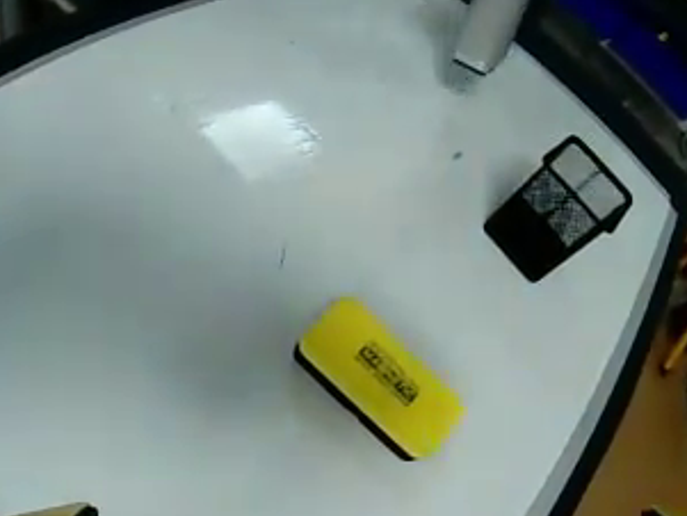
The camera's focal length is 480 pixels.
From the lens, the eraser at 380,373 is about 29 cm away.
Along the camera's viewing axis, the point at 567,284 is 42 cm out.
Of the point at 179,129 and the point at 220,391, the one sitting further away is the point at 179,129.
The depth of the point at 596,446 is 35 cm.
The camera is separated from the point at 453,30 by 60 cm.
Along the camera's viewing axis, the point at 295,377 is 30 cm out.
